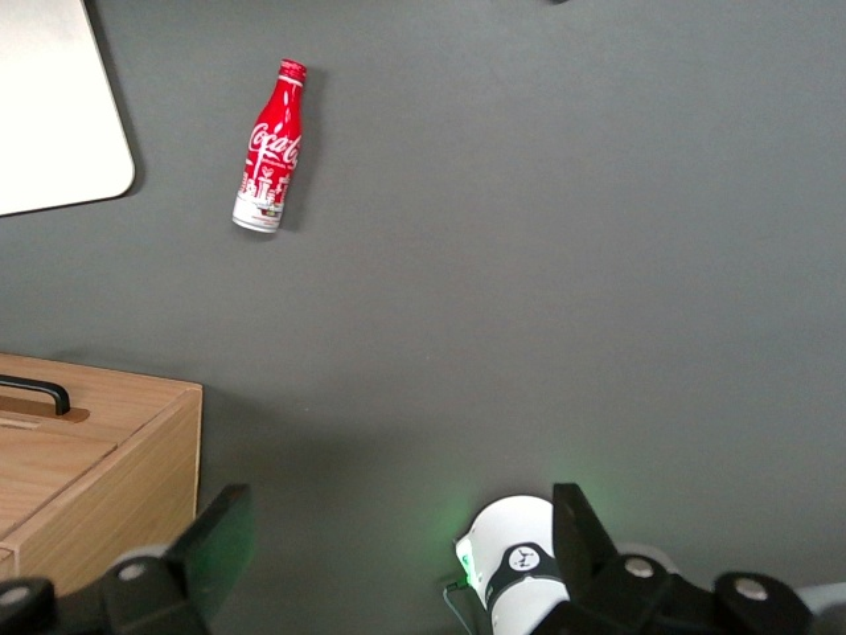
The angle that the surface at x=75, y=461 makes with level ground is 88 degrees.
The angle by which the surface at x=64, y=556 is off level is 89 degrees.
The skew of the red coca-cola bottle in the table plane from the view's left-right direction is 70 degrees.
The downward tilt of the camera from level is 74 degrees.
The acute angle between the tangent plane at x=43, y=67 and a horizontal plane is 1 degree.
